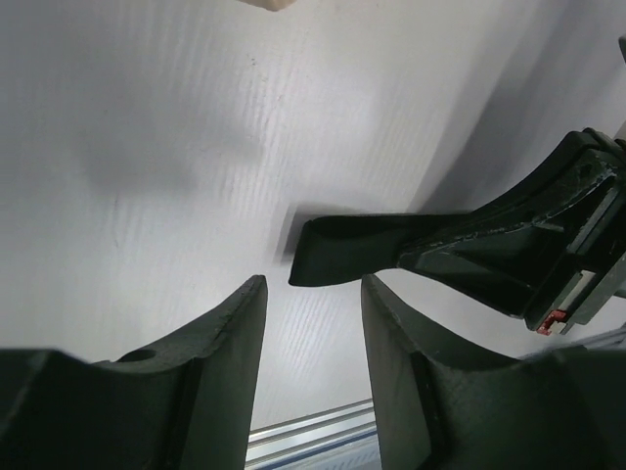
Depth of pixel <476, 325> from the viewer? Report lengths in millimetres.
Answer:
384 millimetres.
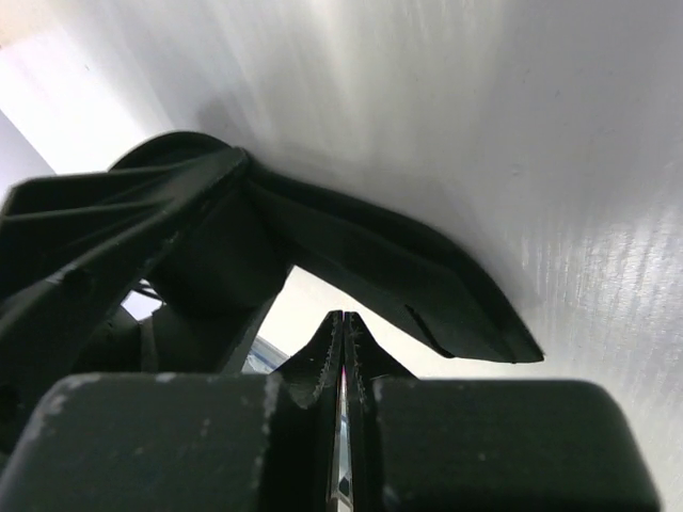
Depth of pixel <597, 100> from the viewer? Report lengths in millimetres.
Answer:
68 millimetres.
